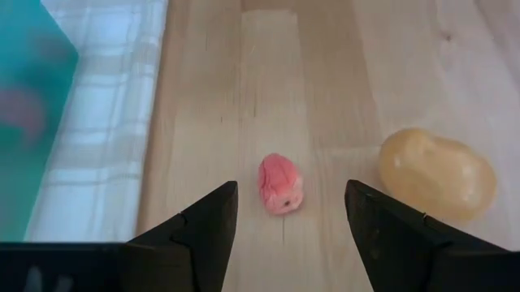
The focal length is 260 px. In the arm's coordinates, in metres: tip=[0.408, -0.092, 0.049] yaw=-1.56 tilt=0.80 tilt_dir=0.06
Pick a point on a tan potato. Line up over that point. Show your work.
Tan potato: at (436, 172)
Going straight down, the gripper lands at: (284, 219)
Error right in the image ≈ 0.074 m
Error up in the image ≈ 0.015 m
Image right, in the arm's axes = (cos(yaw), sin(yaw)) = (cos(-1.56), sin(-1.56)) = (0.011, -1.000)
Image up, in the arm's axes = (-sin(yaw), cos(yaw)) = (1.000, 0.011)
Move = error right * image right + error up * image up = 0.074 * (0.011, -1.000) + 0.015 * (1.000, 0.011) = (0.016, -0.074) m
Target = tip + move = (0.408, -0.092) + (0.016, -0.074) = (0.424, -0.166) m
Length of the move = sqrt(0.016^2 + (-0.074)^2) = 0.076 m
Lined up already (within 0.02 m)? 0.076 >= 0.02, so no
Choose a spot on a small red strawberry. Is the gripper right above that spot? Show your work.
Small red strawberry: at (279, 186)
Going straight down, the gripper lands at: (284, 219)
Error right in the image ≈ -0.002 m
Error up in the image ≈ 0.014 m
Image right, in the arm's axes = (cos(yaw), sin(yaw)) = (cos(-1.56), sin(-1.56)) = (0.011, -1.000)
Image up, in the arm's axes = (-sin(yaw), cos(yaw)) = (1.000, 0.011)
Move = error right * image right + error up * image up = -0.002 * (0.011, -1.000) + 0.014 * (1.000, 0.011) = (0.014, 0.002) m
Target = tip + move = (0.408, -0.092) + (0.014, 0.002) = (0.422, -0.090) m
Length of the move = sqrt(0.014^2 + 0.002^2) = 0.014 m
Lined up (within 0.02 m)? 0.014 < 0.02, so yes
